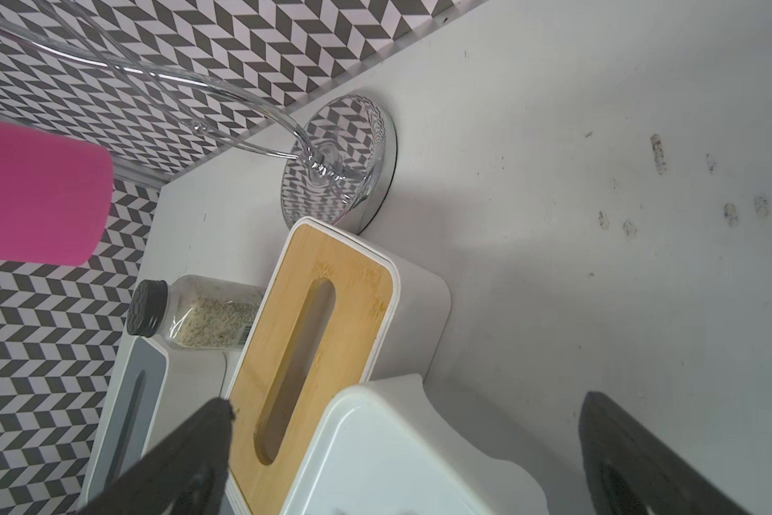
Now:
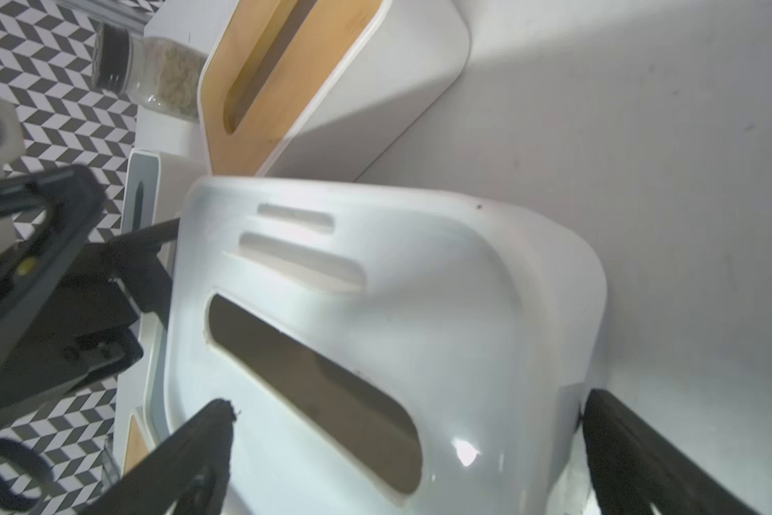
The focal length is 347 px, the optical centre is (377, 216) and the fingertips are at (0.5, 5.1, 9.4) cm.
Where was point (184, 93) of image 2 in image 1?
[203, 335]
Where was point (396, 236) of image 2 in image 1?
out of view
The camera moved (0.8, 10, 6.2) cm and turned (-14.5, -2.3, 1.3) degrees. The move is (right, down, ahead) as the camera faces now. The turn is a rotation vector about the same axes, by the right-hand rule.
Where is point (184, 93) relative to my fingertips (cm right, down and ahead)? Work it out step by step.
In image 1: (203, 335)
Lens distortion: small, but non-square pixels can throw off triangulation
Depth by eye ~ 26.3 cm
Right of the camera ~ -14.8 cm
Down from the camera ~ -8.8 cm
Offset = (right, down, depth) - fingertips = (-14.8, -8.8, 26.3) - (0.5, 5.1, 9.4) = (-15.3, -13.9, 16.9) cm
Between the fingers? no
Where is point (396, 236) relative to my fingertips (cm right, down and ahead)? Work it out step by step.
In image 1: out of view, so can't triangulate
Depth by eye ~ 10.0 cm
Right of the camera = (x - centre x) * depth / focal length = (396 - 377) * 10.0 / 347 = 0.5 cm
Down from the camera = (y - centre y) * depth / focal length = (236 - 216) * 10.0 / 347 = 0.6 cm
Offset = (right, down, depth) - fingertips = (0.5, 0.6, 10.0) - (0.5, 5.1, 9.4) = (0.0, -4.5, 0.6) cm
Between the fingers? no
